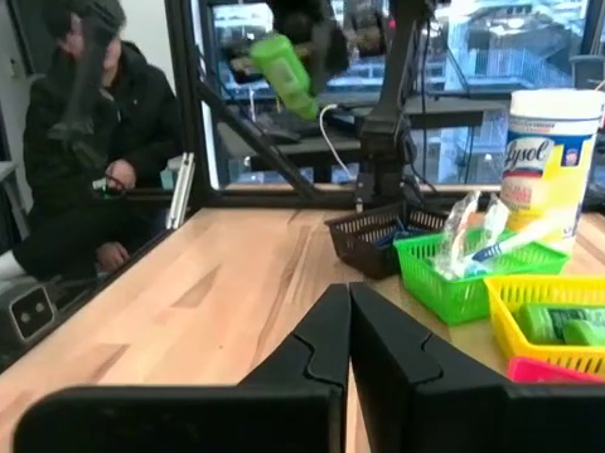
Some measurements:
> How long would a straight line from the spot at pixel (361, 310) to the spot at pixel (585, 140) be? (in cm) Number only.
57.6
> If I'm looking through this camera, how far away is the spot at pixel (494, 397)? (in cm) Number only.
3.7
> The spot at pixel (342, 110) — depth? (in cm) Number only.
121.4
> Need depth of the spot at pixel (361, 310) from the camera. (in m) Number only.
0.086
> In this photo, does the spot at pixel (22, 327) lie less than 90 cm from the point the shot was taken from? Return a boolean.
True
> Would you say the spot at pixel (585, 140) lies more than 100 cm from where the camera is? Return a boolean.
False
